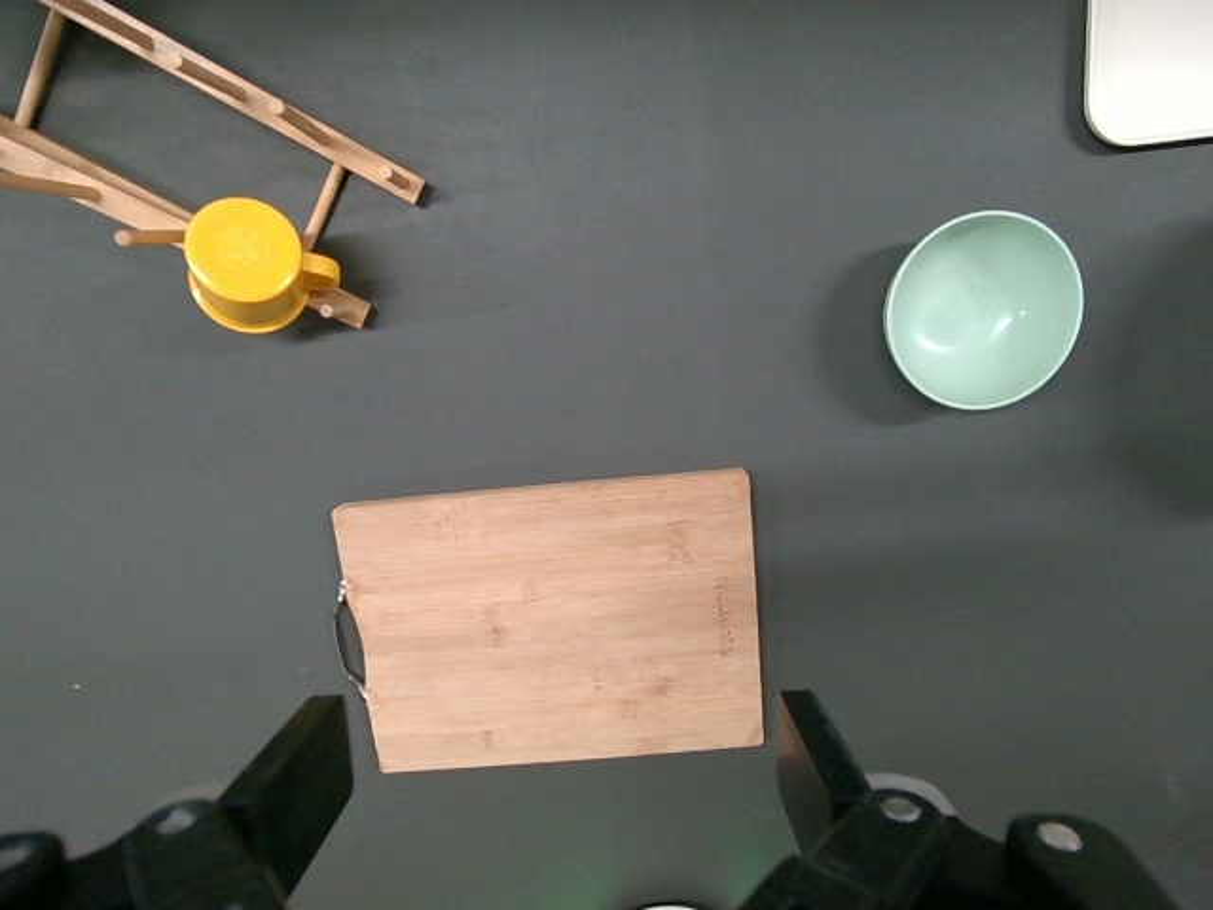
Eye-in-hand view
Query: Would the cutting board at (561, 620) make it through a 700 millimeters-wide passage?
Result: yes
